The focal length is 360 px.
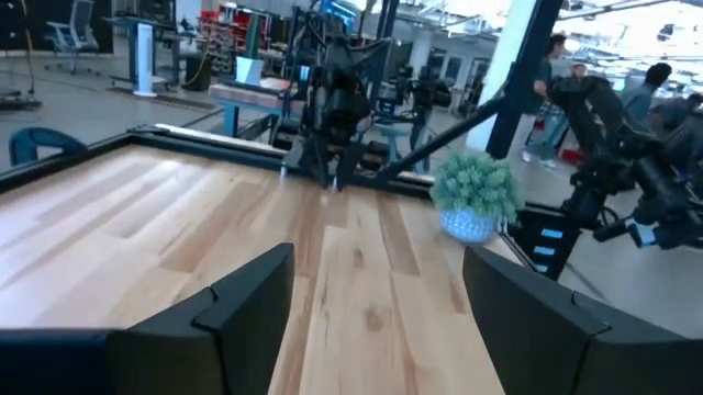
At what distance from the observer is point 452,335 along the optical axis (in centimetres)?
35.0

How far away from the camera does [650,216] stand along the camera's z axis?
0.56m

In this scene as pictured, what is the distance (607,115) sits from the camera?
0.60 meters

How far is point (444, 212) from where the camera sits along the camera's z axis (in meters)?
0.56

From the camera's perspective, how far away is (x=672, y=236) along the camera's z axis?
543 mm

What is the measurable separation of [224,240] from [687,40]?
4.37 metres

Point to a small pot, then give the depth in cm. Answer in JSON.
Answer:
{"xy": [470, 224], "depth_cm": 54.2}

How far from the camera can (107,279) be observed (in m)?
0.32

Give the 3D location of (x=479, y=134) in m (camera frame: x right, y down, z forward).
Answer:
(0.248, -0.132, 0.705)

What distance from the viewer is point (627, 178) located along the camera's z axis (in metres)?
0.64

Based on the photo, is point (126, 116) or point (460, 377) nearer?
point (460, 377)

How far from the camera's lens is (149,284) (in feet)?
1.07

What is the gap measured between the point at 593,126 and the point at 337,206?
1.576ft

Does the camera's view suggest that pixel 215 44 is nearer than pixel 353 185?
No

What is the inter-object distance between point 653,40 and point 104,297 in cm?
448.1

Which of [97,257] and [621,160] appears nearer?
[97,257]

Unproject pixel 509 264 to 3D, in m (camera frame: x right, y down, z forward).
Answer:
(0.039, 0.016, 0.090)

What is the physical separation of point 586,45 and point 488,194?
4.01 meters
